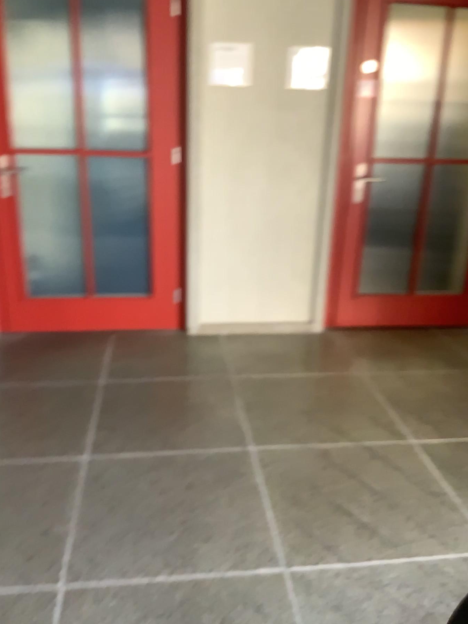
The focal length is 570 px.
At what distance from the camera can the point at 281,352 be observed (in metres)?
3.41

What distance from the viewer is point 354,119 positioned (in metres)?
3.40

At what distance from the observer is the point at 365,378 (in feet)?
10.3

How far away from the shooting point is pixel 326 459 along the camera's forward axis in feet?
7.87

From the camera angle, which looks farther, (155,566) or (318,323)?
(318,323)

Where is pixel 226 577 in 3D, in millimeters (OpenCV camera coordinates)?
(-23, 829, 1782)

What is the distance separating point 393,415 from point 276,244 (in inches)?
51.8

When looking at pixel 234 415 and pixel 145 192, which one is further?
pixel 145 192

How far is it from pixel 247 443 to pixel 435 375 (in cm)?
132

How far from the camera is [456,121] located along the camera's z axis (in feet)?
11.2

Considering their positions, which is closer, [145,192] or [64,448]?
[64,448]

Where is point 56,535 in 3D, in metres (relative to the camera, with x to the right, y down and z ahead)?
(-0.60, 0.76, 1.94)

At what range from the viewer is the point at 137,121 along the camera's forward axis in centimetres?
328

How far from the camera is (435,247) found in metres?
4.13

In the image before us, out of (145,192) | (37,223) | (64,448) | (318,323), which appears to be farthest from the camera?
(37,223)

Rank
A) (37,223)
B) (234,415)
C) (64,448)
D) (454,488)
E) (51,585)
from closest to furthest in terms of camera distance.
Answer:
(51,585)
(454,488)
(64,448)
(234,415)
(37,223)

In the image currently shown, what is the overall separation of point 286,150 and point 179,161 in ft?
2.10

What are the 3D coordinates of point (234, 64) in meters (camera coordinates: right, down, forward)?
(0.00, -1.39, 3.15)

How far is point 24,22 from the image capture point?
3.75m

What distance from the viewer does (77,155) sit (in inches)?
129

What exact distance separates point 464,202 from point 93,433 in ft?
9.93

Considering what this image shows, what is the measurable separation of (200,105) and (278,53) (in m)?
0.53

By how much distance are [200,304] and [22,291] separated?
43.5 inches
